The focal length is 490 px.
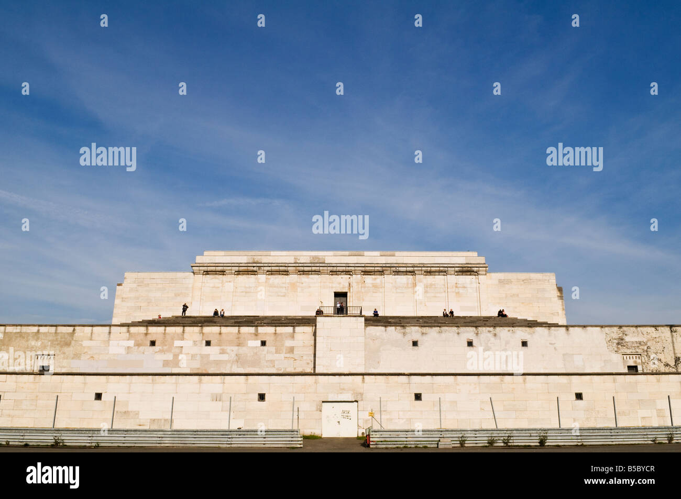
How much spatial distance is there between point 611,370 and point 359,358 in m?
18.3

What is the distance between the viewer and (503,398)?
93.4ft

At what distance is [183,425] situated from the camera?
2783 cm

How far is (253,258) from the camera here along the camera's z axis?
157 feet

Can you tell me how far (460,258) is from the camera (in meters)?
47.8

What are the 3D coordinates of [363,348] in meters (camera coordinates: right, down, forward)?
(1.58, 6.86, 34.00)

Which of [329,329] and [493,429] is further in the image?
[329,329]

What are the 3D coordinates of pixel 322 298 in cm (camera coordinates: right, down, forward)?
(-171, 466, 4644)

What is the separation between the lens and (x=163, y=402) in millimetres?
28141

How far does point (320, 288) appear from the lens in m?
46.7

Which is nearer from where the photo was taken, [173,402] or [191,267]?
[173,402]

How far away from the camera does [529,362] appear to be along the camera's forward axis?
114ft

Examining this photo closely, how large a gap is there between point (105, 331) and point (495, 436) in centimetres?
2749

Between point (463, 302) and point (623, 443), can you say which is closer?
point (623, 443)

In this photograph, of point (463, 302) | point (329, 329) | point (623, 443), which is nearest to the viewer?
point (623, 443)

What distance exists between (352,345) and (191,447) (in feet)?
43.4

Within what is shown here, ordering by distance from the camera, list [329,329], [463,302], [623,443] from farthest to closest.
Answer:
1. [463,302]
2. [329,329]
3. [623,443]

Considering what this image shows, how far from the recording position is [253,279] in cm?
4700

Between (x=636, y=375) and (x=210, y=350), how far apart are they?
27.3 meters

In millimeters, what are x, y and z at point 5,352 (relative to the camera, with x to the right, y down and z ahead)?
(-24865, 7660, 36406)

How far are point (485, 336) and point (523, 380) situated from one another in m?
6.57

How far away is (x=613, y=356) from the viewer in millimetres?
35594

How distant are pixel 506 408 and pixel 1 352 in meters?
35.7
